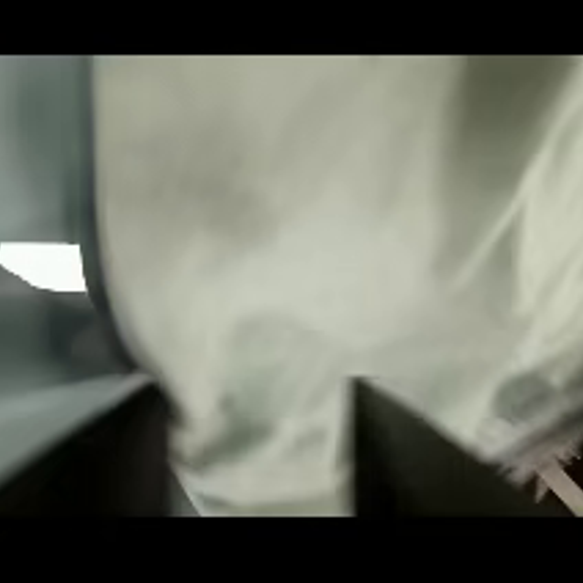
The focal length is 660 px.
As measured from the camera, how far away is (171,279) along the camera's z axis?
0.17 meters

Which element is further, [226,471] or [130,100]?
[226,471]

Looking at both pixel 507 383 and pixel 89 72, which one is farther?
pixel 507 383

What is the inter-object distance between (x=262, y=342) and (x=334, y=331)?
36mm

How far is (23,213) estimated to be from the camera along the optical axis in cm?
12.8

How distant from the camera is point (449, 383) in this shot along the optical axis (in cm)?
35.1

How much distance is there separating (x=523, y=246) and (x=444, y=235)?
76 mm

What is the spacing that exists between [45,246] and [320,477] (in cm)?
21.1

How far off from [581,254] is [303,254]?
232 mm

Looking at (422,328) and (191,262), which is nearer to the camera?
(191,262)

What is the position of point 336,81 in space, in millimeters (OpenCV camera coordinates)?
(11, -51, 162)

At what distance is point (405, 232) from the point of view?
0.23 m

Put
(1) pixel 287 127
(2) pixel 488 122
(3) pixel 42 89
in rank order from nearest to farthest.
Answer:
1. (3) pixel 42 89
2. (1) pixel 287 127
3. (2) pixel 488 122

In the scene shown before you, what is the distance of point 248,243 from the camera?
6.96 inches

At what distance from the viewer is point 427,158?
210 mm

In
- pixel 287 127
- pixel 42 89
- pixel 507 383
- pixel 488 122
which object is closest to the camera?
pixel 42 89

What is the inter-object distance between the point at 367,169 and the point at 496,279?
14.0 cm

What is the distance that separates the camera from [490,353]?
36.7 cm

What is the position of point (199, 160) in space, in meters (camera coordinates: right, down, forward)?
(-0.021, -0.029, 0.148)

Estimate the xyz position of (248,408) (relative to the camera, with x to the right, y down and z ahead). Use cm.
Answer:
(-1.5, 4.1, 22.9)

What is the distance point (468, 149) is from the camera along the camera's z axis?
22.4 cm

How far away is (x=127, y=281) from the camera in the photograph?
0.16 meters

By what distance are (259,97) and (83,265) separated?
0.05 metres
